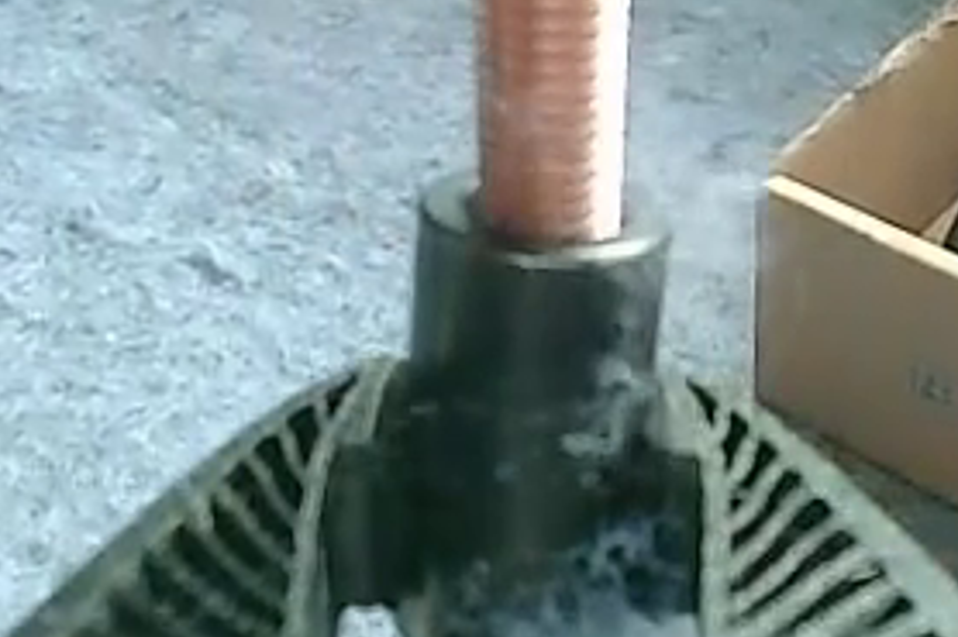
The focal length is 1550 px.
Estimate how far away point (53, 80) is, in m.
0.38
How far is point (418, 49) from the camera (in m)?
0.39
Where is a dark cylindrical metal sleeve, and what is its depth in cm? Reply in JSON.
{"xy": [525, 404], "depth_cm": 10.7}
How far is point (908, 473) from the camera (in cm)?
27.0
